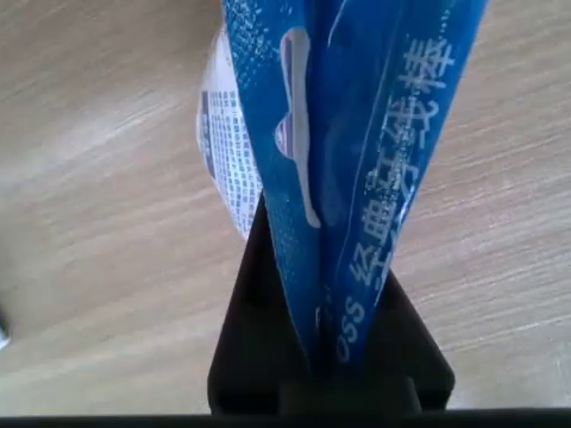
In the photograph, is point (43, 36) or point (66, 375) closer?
point (43, 36)

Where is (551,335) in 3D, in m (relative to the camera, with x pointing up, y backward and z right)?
(-0.073, -0.241, 0.160)

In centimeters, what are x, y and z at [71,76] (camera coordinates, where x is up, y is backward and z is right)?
(7.9, -21.6, -12.3)

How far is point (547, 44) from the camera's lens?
20.1 centimetres

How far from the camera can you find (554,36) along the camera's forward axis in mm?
200

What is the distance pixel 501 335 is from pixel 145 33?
27.2 centimetres

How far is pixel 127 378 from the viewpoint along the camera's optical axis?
0.261 m

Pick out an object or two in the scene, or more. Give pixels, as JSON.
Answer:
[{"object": "blue packet", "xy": [345, 155]}]

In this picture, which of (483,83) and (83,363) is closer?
(483,83)

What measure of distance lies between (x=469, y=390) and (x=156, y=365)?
204mm

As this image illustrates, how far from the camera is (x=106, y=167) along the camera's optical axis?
8.95 inches

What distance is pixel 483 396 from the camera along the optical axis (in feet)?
0.837

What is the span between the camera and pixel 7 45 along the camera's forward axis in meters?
0.214

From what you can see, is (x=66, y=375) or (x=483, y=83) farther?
(x=66, y=375)

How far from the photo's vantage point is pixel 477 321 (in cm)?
24.0

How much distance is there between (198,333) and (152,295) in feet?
0.125

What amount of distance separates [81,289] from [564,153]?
0.296 m

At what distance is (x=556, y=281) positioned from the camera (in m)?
0.232
